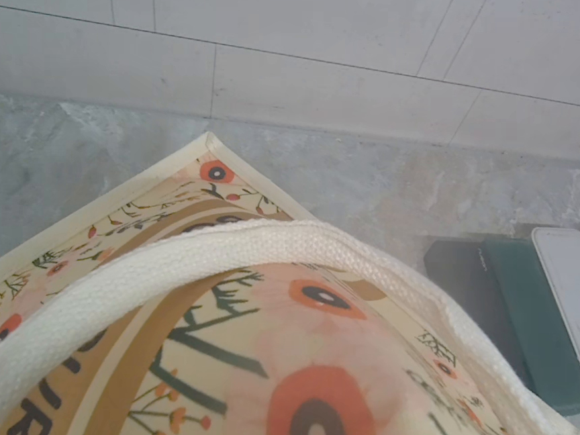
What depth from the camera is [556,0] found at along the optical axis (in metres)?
0.50

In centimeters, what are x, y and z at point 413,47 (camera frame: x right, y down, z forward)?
(13.8, -16.9, 52.0)

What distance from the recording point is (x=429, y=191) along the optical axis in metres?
0.55

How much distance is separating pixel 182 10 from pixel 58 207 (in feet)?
0.68

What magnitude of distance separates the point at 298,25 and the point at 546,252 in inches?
14.20

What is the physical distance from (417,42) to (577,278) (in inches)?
12.30

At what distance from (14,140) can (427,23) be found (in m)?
0.42

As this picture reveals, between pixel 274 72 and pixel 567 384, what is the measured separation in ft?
1.43

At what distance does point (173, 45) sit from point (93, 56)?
77 mm

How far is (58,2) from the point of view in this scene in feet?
1.50

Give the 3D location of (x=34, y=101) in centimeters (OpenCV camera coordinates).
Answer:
(-25.0, -10.1, 49.7)

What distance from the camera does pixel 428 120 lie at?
59.4 cm

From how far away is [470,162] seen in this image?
0.60m

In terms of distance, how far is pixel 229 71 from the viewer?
0.52 metres

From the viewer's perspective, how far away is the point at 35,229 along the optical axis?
1.359ft

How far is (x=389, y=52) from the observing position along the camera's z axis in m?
0.52

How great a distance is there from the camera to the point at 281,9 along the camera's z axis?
0.48 metres

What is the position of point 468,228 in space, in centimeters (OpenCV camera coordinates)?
(21.7, 1.5, 53.4)
